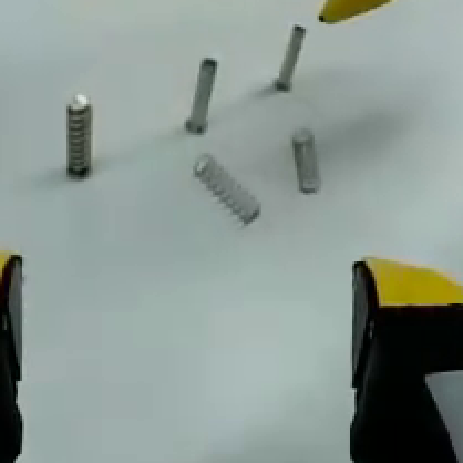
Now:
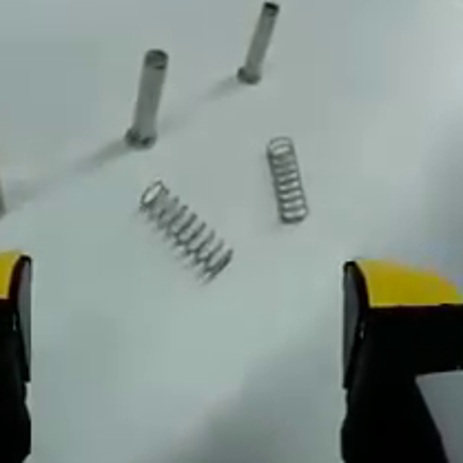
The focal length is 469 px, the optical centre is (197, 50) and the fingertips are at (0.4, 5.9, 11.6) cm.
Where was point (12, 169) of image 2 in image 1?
[95, 145]
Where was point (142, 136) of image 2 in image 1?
[197, 124]
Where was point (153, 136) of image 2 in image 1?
[206, 125]
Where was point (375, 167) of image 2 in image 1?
[393, 164]
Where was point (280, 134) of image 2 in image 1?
[303, 127]
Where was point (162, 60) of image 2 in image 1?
[213, 67]
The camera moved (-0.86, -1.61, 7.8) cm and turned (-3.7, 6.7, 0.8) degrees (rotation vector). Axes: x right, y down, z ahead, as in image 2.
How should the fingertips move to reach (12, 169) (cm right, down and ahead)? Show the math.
Match in image 1: (95, 145)
Lens distortion: too large to triangulate
Depth ≈ 22.4 cm
Right of the camera ≈ -9.6 cm
Down from the camera ≈ 6.2 cm
Offset = (right, down, depth) − fingertips = (-9.6, 6.2, 22.4) − (0.4, 5.9, 11.6) = (-10.0, 0.3, 10.8) cm
If I closed now, would that point be between the fingertips? no
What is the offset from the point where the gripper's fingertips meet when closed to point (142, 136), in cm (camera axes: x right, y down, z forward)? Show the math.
Match in image 1: (197, 124)
Lens distortion: small
With the camera's turn undone = (197, 124) rotated by (3.7, -6.7, -0.8) degrees = (143, 94)
Disparity in y = 94 − 136 = -42 px
Pixels from centre = 94 − 50 = 44 px
Depth = (focal length × move down − pixels from centre × move ahead) / disparity = (469 × (-1.61) − 44 × 7.8) / (-42) = (-755.09 − 343.2) / (-42) = -1098.29 / (-42) = 26.1 cm
Right of the camera = (x − centre x) × depth / focal length = (142 − 197) × 26.1 / 469 = -3.1 cm
Down from the camera = (y − centre y) × depth / focal length = (136 − 50) × 26.1 / 469 = 4.8 cm
Offset = (right, down, depth) − fingertips = (-3.1, 4.8, 26.1) − (0.4, 5.9, 11.6) = (-3.5, -1.1, 14.5) cm
If I closed now, would that point be between the fingertips? no
